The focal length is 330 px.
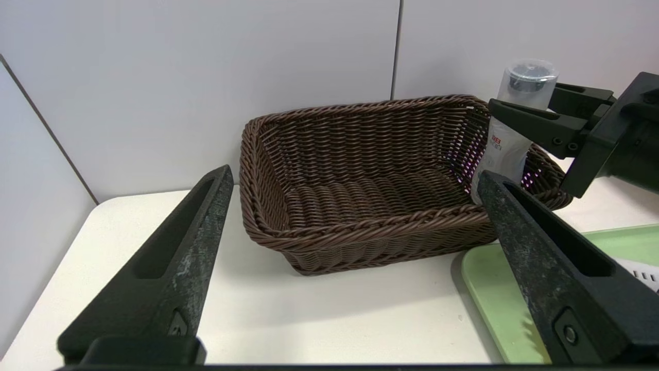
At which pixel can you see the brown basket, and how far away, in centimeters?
[361,241], 26.7 centimeters

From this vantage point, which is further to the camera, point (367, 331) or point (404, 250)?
point (404, 250)

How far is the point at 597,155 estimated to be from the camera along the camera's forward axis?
0.688ft

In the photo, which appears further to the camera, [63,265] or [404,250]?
[63,265]

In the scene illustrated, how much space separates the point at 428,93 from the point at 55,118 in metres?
0.439

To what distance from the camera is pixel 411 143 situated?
0.435 m

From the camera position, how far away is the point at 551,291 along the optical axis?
80 mm

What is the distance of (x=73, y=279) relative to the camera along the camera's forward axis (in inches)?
13.88

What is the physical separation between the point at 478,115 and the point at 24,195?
1.675ft

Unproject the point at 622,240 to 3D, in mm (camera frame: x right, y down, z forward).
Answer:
(329, 64, 366)

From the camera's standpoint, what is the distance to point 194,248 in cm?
8.3

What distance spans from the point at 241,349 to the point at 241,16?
31.8 centimetres

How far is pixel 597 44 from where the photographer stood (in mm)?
402

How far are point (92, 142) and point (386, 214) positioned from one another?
1.198 ft

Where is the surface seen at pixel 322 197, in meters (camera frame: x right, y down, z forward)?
(-0.005, 0.018, 0.424)

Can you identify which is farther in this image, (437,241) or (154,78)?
(154,78)

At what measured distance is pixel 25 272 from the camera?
33.2cm

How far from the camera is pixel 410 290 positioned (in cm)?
33.0
